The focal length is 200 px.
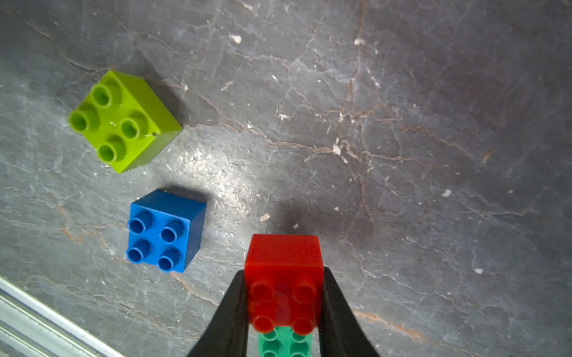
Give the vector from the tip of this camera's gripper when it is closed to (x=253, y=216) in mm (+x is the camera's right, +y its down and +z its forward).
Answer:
(-17, -27, 24)

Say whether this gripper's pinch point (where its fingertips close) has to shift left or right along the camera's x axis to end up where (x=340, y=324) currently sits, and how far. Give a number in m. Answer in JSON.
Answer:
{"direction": "right", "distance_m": 0.017}

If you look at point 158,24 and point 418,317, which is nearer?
point 158,24

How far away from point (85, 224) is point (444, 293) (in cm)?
23.1

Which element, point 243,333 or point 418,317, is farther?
point 418,317

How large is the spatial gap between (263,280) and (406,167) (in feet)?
0.294

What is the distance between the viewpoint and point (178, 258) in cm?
10.6

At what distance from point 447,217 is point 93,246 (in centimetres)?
21.9

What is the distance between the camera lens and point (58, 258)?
5.36 inches

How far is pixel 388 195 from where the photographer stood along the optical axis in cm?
11.1

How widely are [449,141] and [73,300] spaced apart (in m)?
0.260

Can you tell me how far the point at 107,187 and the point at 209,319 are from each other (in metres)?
0.105

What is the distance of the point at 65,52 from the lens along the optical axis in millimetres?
104

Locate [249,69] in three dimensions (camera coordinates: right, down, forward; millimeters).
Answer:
(-16, -49, 100)

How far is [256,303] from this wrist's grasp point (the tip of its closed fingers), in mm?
17

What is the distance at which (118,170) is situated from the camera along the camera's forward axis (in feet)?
0.319

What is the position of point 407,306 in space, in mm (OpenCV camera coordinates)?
(81, 79, 128)

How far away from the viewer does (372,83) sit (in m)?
0.098

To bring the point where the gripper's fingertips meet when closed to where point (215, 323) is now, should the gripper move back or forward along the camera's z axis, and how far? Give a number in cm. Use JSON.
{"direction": "back", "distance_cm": 2.6}

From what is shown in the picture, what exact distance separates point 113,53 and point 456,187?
0.630 ft

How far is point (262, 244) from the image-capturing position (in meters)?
0.092

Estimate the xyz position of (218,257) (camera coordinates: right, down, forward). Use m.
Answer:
(-0.040, 0.050, 0.128)

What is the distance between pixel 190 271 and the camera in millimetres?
132

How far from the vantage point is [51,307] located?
0.482 feet

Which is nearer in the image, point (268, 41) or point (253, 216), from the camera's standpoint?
point (268, 41)
